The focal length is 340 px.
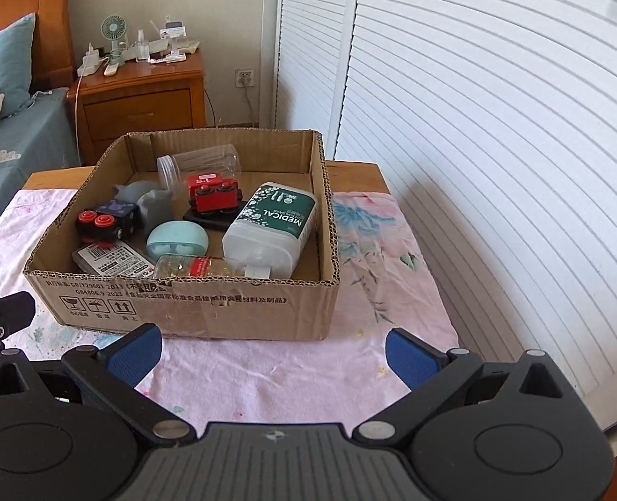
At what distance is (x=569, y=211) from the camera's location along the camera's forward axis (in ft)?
0.947

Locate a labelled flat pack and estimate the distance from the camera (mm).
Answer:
(114,261), 283 mm

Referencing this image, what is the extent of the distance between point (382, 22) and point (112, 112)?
2.954 feet

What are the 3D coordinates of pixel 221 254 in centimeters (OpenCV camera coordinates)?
(-8.1, 0.4, 32.3)

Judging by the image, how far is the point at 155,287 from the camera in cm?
22.4

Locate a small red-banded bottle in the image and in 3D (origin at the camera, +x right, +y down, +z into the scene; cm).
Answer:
[198,266], at (-8.4, 1.2, 25.7)

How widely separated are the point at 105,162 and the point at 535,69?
49.6 centimetres

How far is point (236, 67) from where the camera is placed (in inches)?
53.86

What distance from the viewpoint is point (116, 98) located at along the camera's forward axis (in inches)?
36.71

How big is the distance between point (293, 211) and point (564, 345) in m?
0.335

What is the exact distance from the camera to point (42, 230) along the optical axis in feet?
1.124

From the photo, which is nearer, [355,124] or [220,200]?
[220,200]

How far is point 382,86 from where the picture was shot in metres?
0.597

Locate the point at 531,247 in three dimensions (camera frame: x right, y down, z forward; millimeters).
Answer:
(263, -2, 349)

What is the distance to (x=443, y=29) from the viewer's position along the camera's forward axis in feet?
1.317

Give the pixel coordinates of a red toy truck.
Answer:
(212, 194)

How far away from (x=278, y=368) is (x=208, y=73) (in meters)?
1.442

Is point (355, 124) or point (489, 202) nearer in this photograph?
point (489, 202)

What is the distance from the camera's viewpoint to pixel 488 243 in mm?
420

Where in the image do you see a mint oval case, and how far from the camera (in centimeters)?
(176, 242), 30.0 centimeters

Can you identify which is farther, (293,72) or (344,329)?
(293,72)

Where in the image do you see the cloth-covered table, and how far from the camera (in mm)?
[380,282], 339 mm

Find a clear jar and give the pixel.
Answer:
[198,161]
